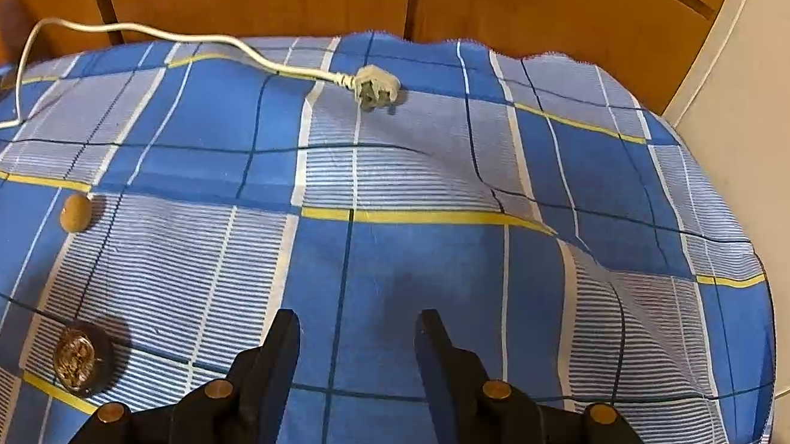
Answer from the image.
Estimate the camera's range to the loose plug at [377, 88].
28.5 centimetres
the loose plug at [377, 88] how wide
3.9 centimetres
